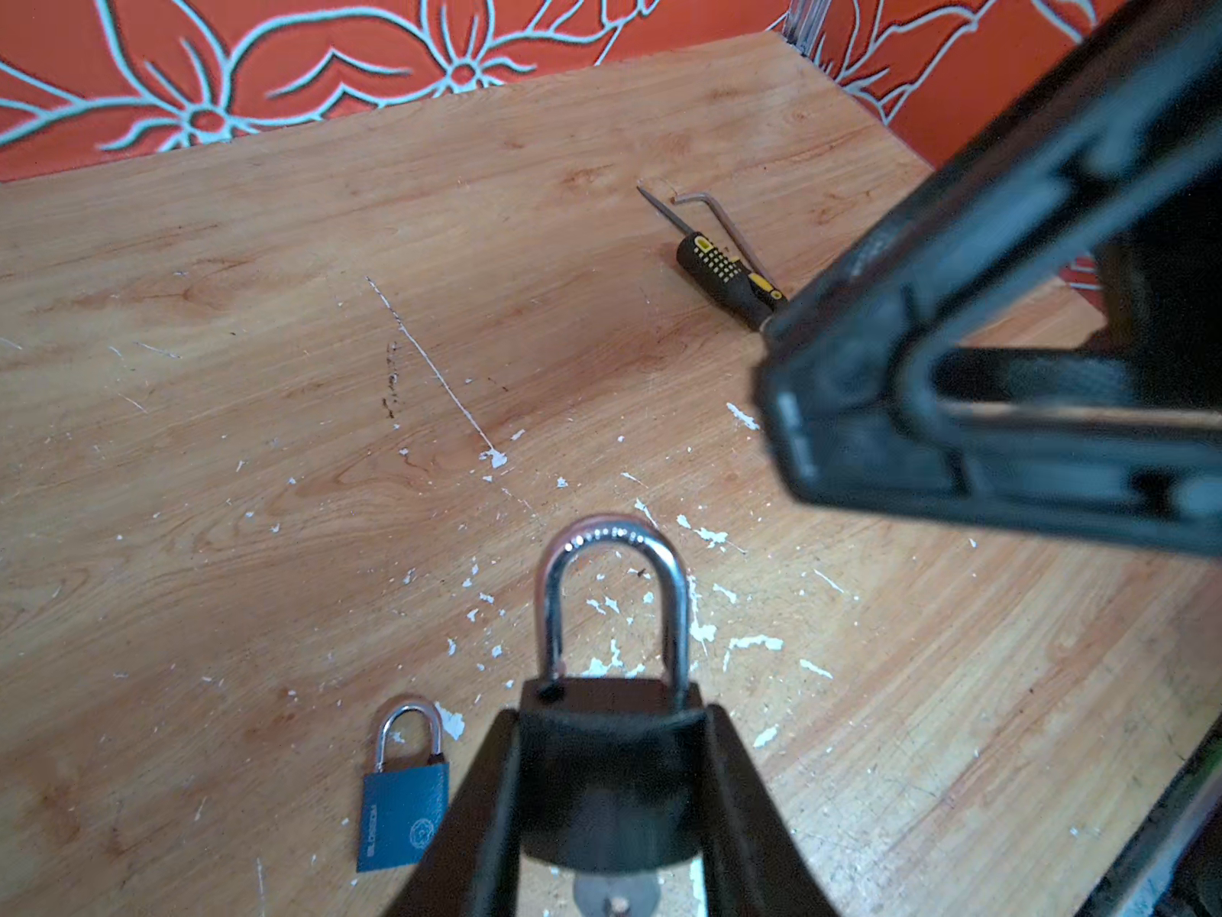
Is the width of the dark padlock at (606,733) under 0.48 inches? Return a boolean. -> False
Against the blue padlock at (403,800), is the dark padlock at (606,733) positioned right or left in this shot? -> Right.
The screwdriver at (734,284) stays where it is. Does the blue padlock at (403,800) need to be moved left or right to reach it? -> Right.
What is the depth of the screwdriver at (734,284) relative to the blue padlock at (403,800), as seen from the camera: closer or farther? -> Farther.
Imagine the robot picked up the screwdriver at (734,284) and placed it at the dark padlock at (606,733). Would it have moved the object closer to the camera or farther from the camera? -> Closer.
